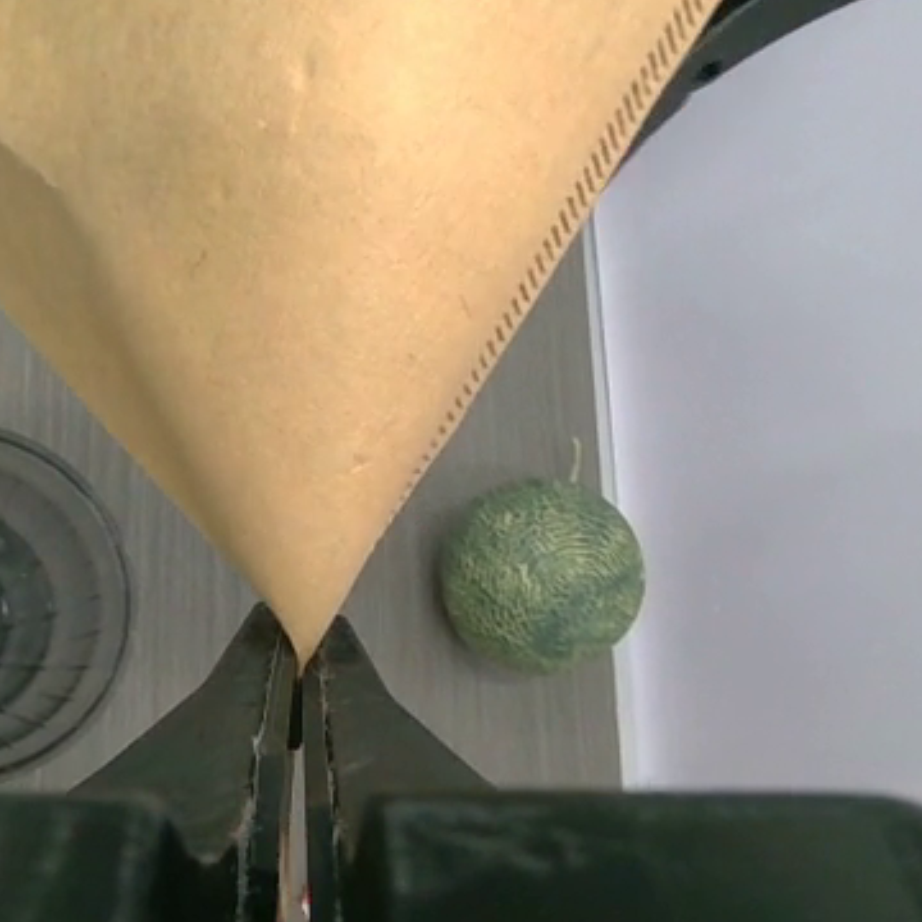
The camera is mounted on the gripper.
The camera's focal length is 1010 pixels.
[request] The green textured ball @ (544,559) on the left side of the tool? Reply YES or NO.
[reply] NO
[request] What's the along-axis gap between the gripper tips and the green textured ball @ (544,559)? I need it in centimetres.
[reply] 26.0 cm
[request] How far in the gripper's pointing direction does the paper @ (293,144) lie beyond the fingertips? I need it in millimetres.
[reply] 19 mm
